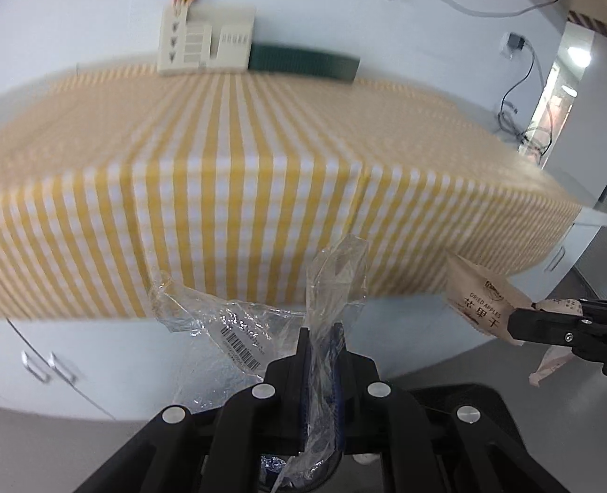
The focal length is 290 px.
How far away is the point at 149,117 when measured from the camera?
27.5 centimetres

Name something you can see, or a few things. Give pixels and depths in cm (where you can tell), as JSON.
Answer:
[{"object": "clear plastic wrapper", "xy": [247, 329]}, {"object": "tabletop", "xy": [228, 174], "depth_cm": 21.0}]

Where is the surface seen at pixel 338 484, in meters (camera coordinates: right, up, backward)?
(0.087, -0.665, -0.604)

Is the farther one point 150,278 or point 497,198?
point 497,198

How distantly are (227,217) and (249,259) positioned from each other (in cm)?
5.5

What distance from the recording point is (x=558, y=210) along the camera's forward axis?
38.9 centimetres

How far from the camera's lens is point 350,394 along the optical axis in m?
0.080

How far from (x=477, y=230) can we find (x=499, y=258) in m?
0.142

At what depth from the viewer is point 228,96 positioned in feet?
1.198

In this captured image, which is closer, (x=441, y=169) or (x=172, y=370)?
(x=441, y=169)

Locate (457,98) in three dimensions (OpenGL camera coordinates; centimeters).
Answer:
(54.2, 54.4, -84.1)

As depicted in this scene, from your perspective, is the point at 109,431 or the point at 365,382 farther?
the point at 109,431

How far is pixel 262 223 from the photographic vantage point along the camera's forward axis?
24.8 centimetres

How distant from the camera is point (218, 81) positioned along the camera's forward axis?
0.456 m

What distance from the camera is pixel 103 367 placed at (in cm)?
38.3

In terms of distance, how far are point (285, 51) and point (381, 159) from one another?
49.5 centimetres

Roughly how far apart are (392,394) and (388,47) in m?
0.904

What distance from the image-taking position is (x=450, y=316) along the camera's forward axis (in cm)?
62.2
